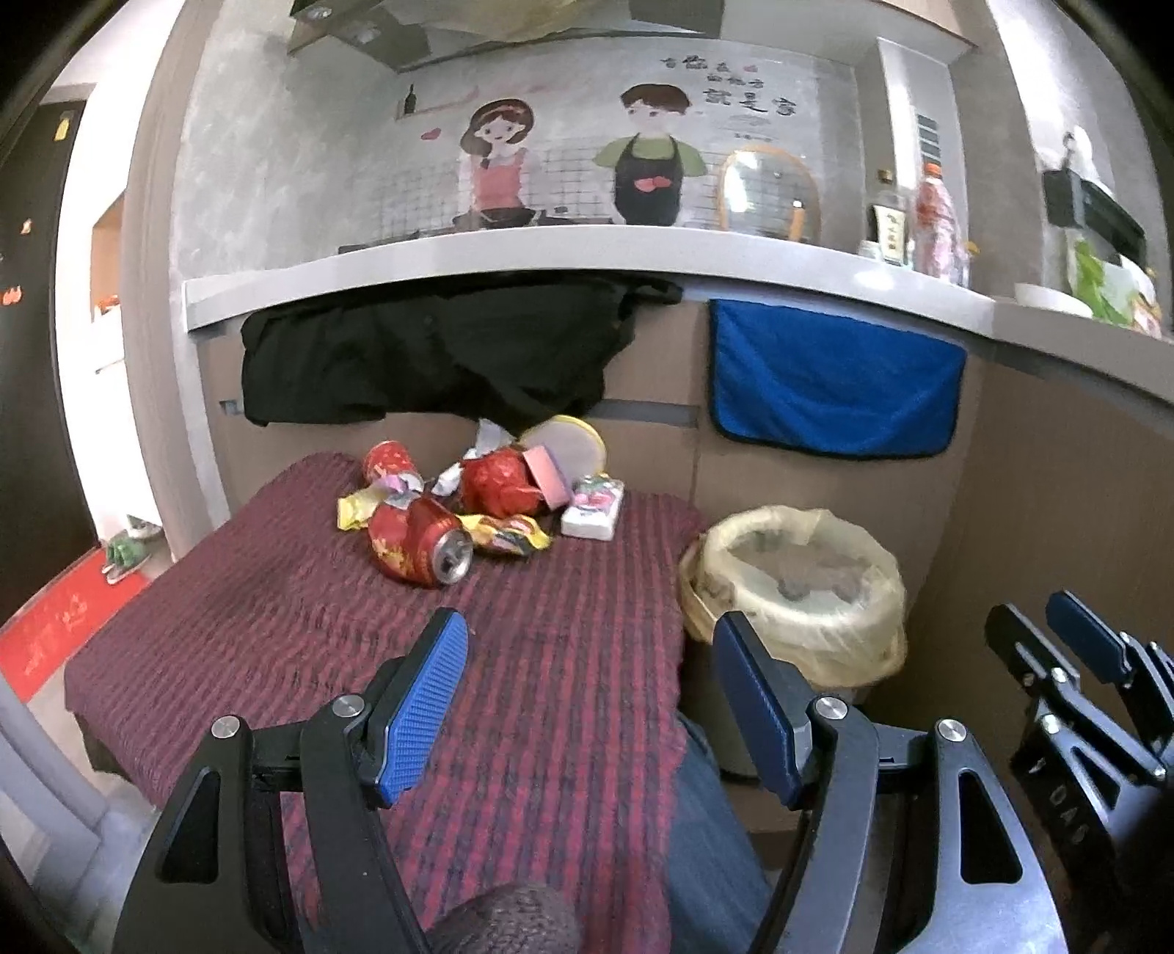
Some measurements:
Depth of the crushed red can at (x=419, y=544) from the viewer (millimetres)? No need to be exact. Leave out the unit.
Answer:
380
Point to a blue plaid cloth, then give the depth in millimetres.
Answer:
not found
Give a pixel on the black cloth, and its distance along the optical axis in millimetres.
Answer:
(x=434, y=353), 530 millimetres
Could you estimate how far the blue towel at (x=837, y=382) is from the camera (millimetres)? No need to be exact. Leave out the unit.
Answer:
477
